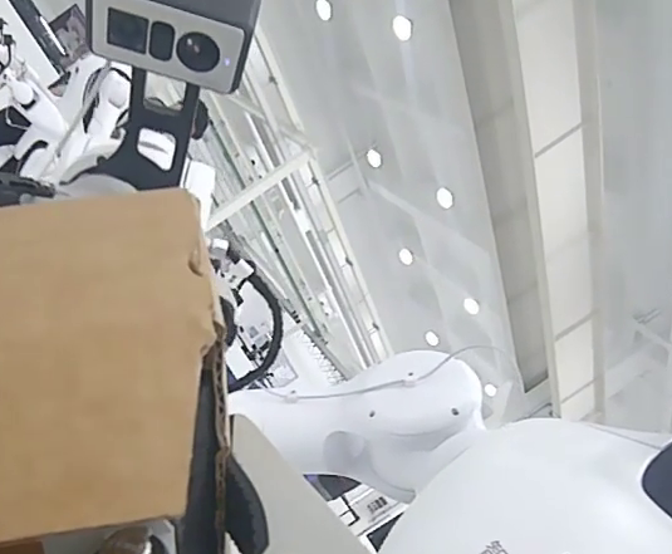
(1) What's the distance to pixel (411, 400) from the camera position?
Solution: About 0.513 m
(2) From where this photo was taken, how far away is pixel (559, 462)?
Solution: About 0.402 m
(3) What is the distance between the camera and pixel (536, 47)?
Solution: About 5.176 m
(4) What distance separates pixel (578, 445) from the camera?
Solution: About 0.424 m
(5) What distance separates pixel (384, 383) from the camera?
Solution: About 0.533 m
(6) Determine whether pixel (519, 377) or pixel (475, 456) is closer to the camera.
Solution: Pixel (475, 456)
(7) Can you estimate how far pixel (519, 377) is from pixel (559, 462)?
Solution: About 6.913 m
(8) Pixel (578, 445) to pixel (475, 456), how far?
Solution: About 0.065 m
